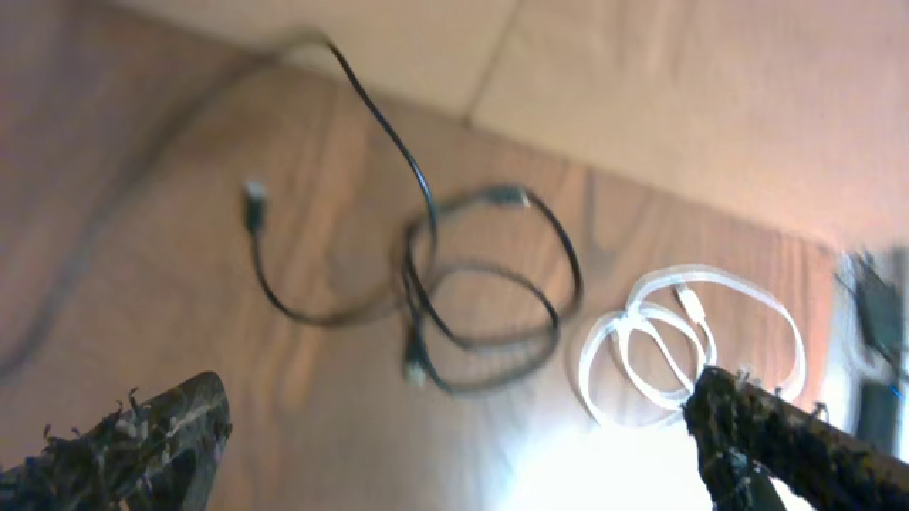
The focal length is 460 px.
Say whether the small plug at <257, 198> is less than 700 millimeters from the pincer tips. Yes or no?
Yes.
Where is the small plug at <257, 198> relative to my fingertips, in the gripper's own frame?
160 millimeters left, then 45 millimeters down, then 291 millimeters forward.
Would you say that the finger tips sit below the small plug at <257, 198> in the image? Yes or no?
Yes.
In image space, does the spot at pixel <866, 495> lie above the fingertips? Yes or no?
No.
